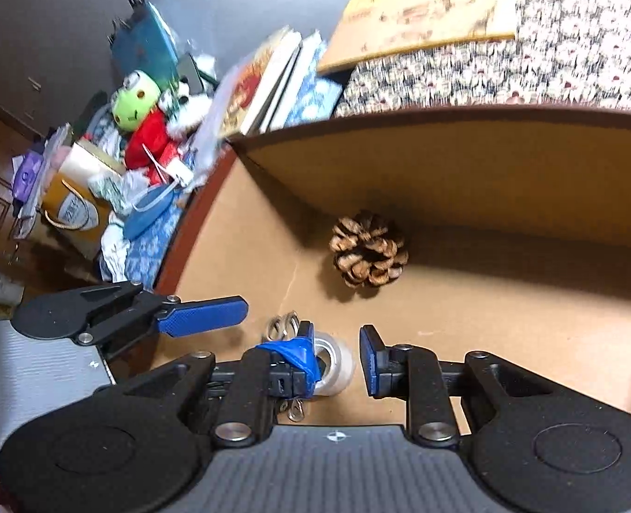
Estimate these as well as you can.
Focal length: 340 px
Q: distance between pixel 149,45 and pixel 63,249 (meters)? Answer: approx. 0.626 meters
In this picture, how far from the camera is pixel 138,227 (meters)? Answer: approx. 0.568 meters
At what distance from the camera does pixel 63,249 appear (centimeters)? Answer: approx. 82.4 centimeters
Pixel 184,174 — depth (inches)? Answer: approx. 20.6 inches
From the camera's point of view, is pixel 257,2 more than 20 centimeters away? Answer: yes
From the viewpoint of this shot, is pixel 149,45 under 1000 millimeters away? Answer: yes
